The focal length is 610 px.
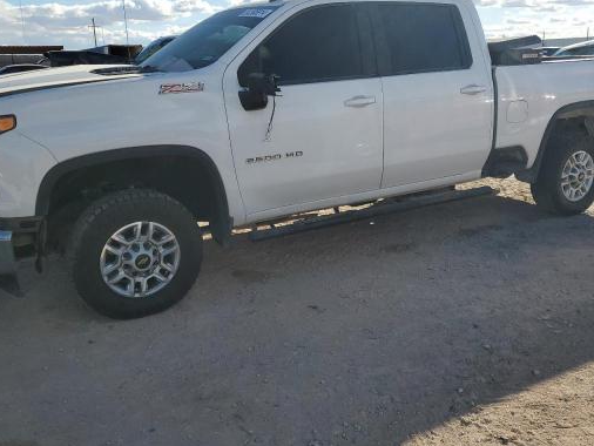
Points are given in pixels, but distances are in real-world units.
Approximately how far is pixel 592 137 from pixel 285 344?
413 cm

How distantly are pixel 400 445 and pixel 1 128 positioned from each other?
8.91ft

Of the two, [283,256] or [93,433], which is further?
[283,256]

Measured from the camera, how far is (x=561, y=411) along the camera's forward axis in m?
2.97

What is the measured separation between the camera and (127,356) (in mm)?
3618

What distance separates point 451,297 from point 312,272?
110cm

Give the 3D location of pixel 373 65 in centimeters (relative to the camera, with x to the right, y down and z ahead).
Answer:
(58, -120, 465)

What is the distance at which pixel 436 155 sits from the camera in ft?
16.5

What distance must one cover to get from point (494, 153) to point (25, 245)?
12.7ft

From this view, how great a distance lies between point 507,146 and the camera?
5.45 m

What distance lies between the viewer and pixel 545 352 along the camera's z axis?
139 inches

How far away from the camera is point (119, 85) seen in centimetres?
373

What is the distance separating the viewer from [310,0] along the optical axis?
175 inches

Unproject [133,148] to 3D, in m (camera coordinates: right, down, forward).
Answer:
(-1.01, -0.46, 3.76)

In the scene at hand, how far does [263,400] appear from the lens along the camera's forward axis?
10.2ft

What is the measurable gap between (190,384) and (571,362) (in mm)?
2081

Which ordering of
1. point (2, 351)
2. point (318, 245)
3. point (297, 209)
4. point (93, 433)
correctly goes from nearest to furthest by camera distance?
point (93, 433)
point (2, 351)
point (297, 209)
point (318, 245)

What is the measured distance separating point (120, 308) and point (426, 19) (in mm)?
3326

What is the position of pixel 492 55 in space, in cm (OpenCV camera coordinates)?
(180, -154, 563)

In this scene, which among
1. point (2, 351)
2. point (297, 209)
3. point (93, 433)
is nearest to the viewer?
point (93, 433)

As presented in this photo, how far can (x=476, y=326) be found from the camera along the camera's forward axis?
384cm

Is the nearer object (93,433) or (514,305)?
(93,433)
